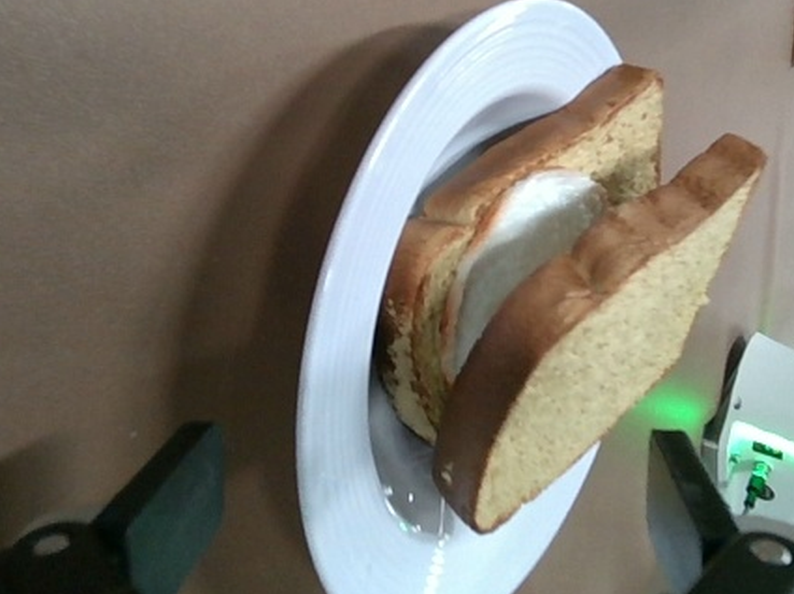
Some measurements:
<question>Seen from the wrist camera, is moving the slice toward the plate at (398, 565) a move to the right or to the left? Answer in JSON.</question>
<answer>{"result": "left"}</answer>
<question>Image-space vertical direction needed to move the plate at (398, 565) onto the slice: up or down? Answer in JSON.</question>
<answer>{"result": "up"}</answer>
